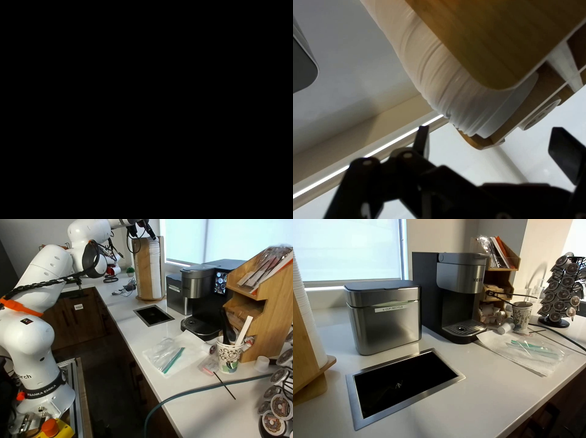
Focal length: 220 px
Can you tell me whether the surface at 557,44 or the surface at 558,67 is closer to the camera?
surface at 557,44

between the surface at 361,47 and the stand at 509,40 which is further from camera
surface at 361,47

which is nearer, the surface at 296,183 or the surface at 465,48
surface at 465,48

How far would I have to move to get from the surface at 464,150 to the stand at 509,40 in a straight line? Give it in centimeters. No need to be exact. Digits only.
84

What's the z-distance of the surface at 464,150 from the camera? Give it in centimeters. No need to be exact. Digits only.
95

I want to know how far the surface at 466,23 is from the camera. Give it in centimeters. No need to be exact. Digits only.
16

How far from the surface at 465,48 is the surface at 558,67? Give it in centimeters. No need to be exact. Digits only.
7

